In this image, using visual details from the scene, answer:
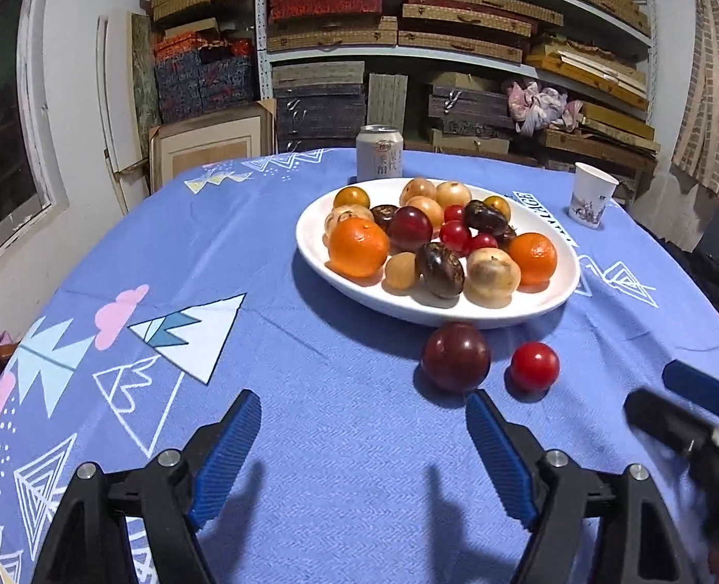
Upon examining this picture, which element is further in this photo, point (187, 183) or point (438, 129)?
point (438, 129)

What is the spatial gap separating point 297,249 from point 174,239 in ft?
0.560

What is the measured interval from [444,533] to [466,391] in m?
0.087

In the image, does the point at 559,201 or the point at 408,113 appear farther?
the point at 408,113

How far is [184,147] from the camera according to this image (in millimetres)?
1177

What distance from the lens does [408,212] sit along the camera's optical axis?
10.54 inches

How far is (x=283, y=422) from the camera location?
163 mm

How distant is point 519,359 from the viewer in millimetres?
171

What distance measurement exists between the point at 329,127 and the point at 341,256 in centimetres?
124.7

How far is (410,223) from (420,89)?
4.168 ft

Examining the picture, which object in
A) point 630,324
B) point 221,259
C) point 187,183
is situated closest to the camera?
point 630,324

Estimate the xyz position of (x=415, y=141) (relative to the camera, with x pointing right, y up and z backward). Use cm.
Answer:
(25.2, 69.3, -132.2)

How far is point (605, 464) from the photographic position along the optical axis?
4.88 inches

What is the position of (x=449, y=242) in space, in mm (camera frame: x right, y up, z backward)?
(81, 45, -274)

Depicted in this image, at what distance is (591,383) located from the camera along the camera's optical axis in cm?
17.2

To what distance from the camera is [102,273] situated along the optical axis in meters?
0.284

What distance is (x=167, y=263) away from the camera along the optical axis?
0.973 ft

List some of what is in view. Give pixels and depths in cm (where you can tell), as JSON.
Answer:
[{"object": "dark plum", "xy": [456, 356], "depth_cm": 15.9}, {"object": "white plate", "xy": [563, 288]}, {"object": "small red tomato", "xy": [535, 366], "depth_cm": 16.3}, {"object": "can", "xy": [379, 152], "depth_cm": 39.4}, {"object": "paper cup", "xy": [592, 196], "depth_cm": 34.7}, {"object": "blue tabletop", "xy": [342, 412], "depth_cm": 16.9}]
